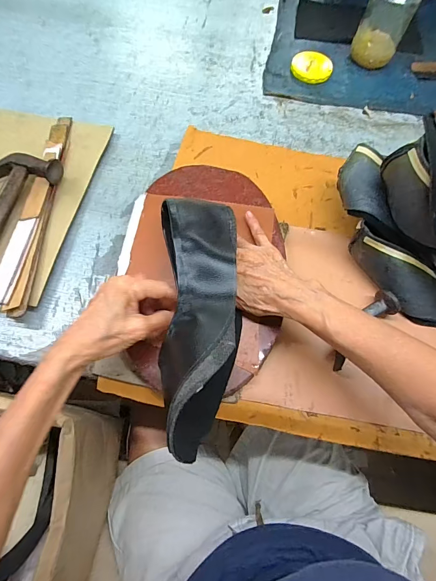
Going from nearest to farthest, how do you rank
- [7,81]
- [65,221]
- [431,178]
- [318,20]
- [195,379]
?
[195,379] < [431,178] < [65,221] < [7,81] < [318,20]

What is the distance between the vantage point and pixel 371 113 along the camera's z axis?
0.544 metres

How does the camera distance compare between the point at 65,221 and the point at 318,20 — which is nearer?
the point at 65,221

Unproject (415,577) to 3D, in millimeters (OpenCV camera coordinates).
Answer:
(223, 324, 365)

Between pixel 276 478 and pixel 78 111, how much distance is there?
63.1 centimetres

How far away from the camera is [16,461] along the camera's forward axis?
244 millimetres

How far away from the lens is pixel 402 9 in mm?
518

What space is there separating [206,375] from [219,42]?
637 millimetres

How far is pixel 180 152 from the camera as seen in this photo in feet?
1.619

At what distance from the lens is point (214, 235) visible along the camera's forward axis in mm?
342

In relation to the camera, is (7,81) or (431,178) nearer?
(431,178)

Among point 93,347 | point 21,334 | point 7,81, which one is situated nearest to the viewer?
point 93,347

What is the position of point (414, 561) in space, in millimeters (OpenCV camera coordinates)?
(222, 306, 366)

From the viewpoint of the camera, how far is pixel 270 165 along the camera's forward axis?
49.2 cm

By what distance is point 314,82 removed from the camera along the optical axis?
1.852 feet

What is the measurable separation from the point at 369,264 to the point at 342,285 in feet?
0.134

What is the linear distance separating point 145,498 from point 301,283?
1.184 ft

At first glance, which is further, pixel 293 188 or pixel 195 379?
pixel 293 188

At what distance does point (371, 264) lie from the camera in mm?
395

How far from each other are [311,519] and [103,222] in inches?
18.17

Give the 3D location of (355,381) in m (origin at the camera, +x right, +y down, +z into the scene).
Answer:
(0.158, 0.105, 0.372)

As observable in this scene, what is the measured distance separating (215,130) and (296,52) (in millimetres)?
236

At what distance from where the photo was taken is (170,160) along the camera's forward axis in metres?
0.490
